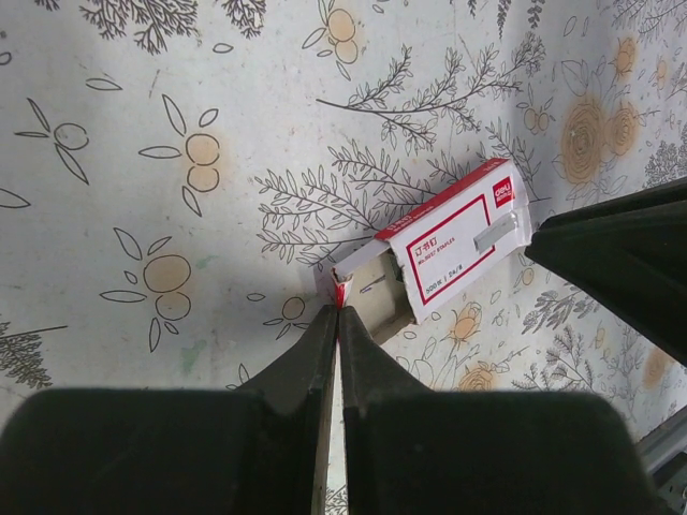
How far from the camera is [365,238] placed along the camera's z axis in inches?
6.05

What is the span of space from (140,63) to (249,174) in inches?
1.55

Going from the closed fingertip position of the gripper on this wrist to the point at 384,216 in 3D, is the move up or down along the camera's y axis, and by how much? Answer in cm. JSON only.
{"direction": "up", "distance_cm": 3.6}

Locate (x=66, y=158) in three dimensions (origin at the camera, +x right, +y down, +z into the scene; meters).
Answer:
(-0.068, -0.026, 0.101)

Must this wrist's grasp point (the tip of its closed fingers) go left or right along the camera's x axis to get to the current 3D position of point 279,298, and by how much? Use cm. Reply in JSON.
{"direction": "left", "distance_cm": 1.8}

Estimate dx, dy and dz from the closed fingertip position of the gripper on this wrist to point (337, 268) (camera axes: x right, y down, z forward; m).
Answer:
(0.001, -0.017, -0.008)

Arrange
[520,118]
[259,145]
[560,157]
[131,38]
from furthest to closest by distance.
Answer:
[560,157]
[520,118]
[259,145]
[131,38]

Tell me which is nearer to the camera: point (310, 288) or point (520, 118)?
point (310, 288)

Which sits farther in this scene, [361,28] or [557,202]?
[557,202]

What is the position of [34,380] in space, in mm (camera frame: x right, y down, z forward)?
(-80, 30, 106)

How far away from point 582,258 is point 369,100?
11.3 cm

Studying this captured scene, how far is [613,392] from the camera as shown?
296 millimetres

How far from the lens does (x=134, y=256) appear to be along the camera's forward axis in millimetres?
113

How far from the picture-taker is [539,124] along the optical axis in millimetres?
196

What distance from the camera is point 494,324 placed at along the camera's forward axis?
0.675ft

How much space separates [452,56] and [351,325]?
112 mm

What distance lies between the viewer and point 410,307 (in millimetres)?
157

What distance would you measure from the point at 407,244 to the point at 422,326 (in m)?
0.048

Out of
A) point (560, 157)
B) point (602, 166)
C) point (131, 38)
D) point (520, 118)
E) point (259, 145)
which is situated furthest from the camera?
point (602, 166)

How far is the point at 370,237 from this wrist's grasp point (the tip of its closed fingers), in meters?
0.031

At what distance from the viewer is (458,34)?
160 millimetres

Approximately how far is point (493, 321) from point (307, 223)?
115 millimetres

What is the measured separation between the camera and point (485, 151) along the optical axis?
180mm

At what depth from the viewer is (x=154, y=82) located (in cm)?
10.8

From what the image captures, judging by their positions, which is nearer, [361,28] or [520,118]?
[361,28]

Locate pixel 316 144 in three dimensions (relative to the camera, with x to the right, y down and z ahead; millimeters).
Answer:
(-10, -39, 136)

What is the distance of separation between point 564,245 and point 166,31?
0.549 feet
